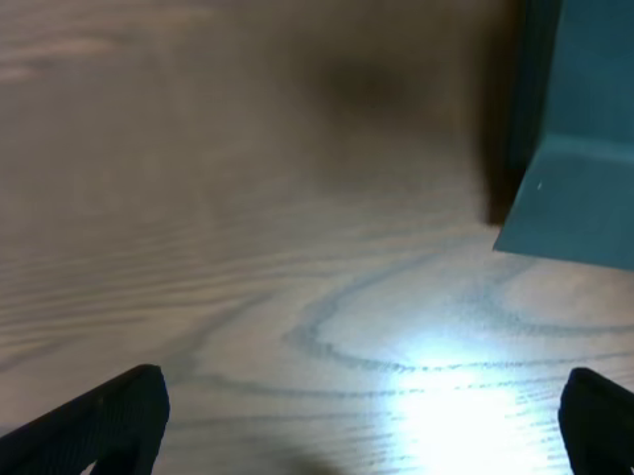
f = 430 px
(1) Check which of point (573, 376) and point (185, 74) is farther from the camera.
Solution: point (185, 74)
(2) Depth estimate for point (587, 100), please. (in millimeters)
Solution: 157
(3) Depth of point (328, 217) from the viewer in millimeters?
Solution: 269
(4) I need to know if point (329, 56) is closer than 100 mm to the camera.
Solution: No.
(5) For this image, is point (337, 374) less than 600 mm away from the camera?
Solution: Yes.
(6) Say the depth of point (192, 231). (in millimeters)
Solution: 288
